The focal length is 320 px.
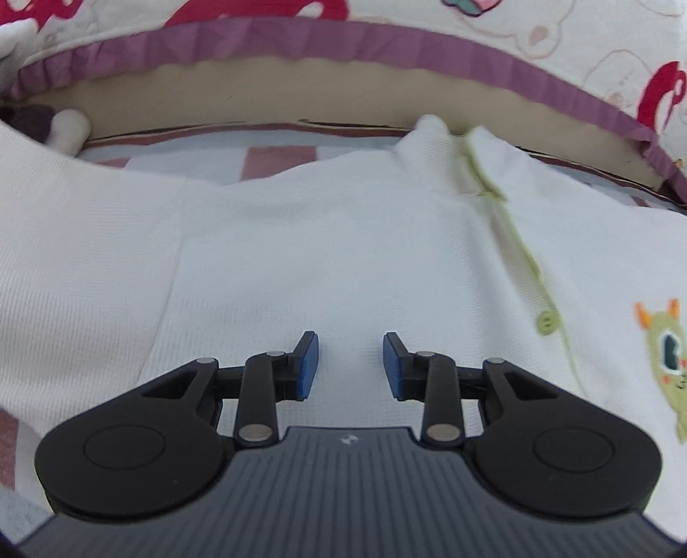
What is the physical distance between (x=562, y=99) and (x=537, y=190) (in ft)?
0.53

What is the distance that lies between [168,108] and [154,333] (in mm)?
272

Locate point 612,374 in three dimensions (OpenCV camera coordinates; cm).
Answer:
(19.2, 7.7, 16.4)

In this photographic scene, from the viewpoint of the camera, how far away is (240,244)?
19.7cm

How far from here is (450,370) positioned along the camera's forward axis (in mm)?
92

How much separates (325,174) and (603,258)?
0.28m

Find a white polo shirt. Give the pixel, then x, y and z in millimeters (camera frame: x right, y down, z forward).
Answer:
(300, 240), at (-31, -19, 208)

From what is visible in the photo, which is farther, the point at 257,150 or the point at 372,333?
the point at 257,150

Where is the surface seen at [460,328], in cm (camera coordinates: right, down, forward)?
(6.6, 3.5, 17.9)

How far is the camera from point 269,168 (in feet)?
0.98

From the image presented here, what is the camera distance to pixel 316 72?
0.934 feet

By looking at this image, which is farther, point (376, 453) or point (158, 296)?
point (158, 296)

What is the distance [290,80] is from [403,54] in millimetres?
120

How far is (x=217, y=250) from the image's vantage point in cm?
19.0

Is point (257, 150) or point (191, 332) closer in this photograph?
point (191, 332)

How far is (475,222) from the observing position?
0.23 metres

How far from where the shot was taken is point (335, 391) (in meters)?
0.15

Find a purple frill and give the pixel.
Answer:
(343, 38)

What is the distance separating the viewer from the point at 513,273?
0.21m

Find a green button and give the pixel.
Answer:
(546, 322)
